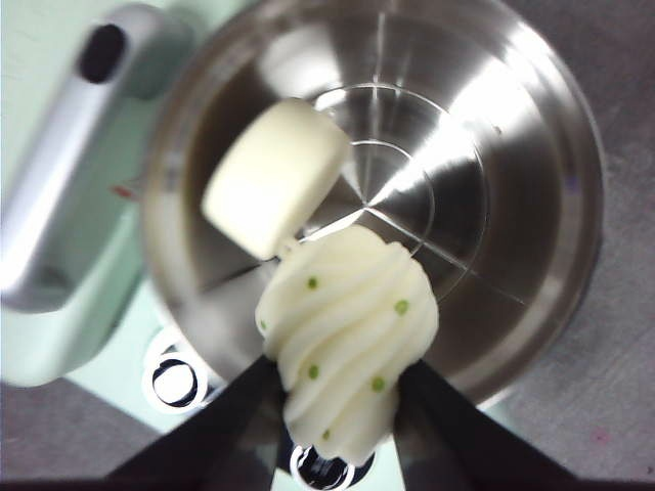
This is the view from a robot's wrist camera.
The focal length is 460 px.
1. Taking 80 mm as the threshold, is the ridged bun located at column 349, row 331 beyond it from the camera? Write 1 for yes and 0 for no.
1
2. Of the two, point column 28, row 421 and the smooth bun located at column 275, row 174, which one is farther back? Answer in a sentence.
My answer is point column 28, row 421.
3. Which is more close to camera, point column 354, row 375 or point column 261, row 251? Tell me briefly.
Point column 354, row 375, it seems.
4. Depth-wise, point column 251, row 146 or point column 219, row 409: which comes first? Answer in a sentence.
Point column 219, row 409 is in front.
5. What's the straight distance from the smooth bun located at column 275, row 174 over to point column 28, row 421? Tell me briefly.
About 298 mm, straight-line.
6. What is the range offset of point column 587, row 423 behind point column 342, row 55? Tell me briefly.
Roughly 109 mm farther from the camera.
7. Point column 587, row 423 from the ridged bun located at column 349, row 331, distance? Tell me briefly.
Best guess: 265 mm.
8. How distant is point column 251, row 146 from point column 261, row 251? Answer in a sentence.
The distance is about 42 mm.
